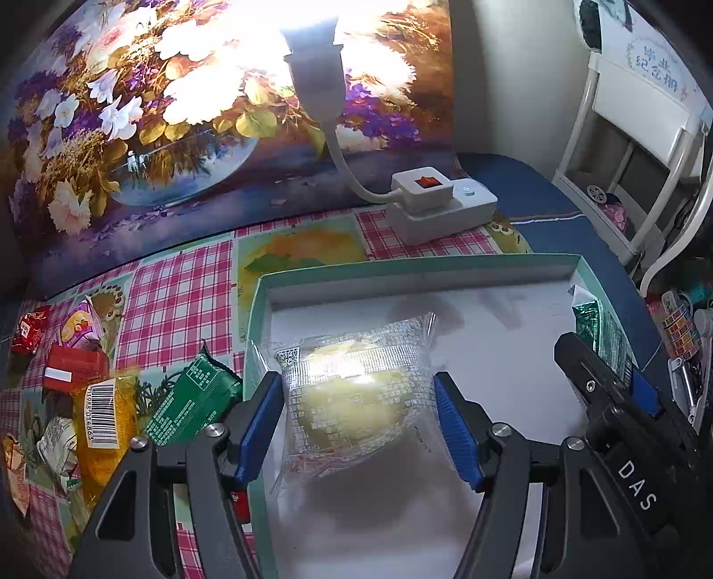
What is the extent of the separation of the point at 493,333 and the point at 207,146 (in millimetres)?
292

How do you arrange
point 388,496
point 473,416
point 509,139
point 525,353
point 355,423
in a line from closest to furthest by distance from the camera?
point 473,416 < point 355,423 < point 388,496 < point 525,353 < point 509,139

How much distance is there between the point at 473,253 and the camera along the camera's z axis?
239 mm

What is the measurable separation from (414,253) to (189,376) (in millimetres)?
202

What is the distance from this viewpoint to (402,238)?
0.24 metres

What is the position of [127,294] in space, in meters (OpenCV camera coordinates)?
(-0.235, -0.012, 0.210)

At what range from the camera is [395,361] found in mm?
116

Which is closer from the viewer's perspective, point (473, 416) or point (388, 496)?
point (473, 416)

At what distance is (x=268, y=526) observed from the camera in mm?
108

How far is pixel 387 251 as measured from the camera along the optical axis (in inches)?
9.31

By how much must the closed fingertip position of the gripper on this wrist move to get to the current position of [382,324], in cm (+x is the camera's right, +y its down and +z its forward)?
(1.9, -2.2, 6.1)

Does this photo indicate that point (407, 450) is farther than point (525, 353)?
No

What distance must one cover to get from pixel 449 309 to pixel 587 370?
0.12 meters

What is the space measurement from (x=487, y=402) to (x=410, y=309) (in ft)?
0.29

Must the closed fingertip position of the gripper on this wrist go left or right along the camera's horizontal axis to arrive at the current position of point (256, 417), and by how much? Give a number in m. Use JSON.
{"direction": "left", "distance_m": 0.033}

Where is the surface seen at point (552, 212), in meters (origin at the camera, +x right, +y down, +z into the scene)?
(0.271, -0.129, 0.289)

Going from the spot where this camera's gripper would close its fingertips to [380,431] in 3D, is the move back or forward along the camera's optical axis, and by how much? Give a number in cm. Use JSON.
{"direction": "back", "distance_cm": 2.7}

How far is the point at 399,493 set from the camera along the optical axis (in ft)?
0.42

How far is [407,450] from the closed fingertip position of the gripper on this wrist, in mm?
61

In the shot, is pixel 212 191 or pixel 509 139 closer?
pixel 212 191

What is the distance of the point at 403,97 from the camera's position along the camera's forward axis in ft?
0.67

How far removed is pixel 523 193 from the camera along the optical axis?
0.31 m

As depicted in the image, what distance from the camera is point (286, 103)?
7.37 inches

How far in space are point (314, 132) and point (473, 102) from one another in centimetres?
27.0

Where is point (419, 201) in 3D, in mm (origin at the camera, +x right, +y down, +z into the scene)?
(52, -86, 208)

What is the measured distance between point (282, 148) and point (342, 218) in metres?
0.09

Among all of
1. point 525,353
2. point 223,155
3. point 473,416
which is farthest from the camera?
point 223,155
